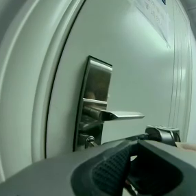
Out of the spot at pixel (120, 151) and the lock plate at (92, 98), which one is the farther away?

The lock plate at (92, 98) is the farther one.

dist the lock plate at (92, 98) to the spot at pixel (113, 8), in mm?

I get 280 millimetres.

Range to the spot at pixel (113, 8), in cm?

It's 25.8 centimetres away.

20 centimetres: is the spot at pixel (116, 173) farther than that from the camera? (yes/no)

no

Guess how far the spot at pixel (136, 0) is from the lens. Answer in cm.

Depth: 29.9 centimetres.

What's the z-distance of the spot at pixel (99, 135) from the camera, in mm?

Depth: 259 millimetres.

